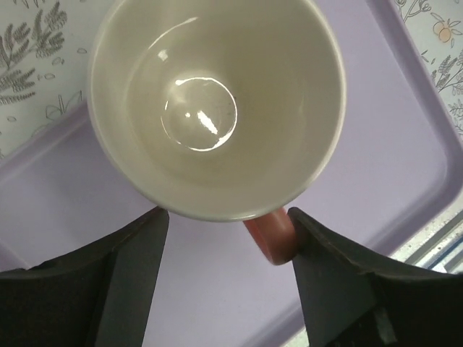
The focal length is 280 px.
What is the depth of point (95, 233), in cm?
18.4
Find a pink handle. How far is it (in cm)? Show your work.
Pixel: (272, 231)
Endpoints: (257, 245), (293, 227)
Apparent size = sqrt((293 - 257)^2 + (245 - 227)^2) = 40 px
Actual size: about 1.8 cm
Distance from the camera = focal length * actual size / apparent size = 280 * 1.8 / 40 = 12.6 cm
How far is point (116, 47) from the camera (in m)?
0.08
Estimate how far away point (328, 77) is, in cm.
9.6
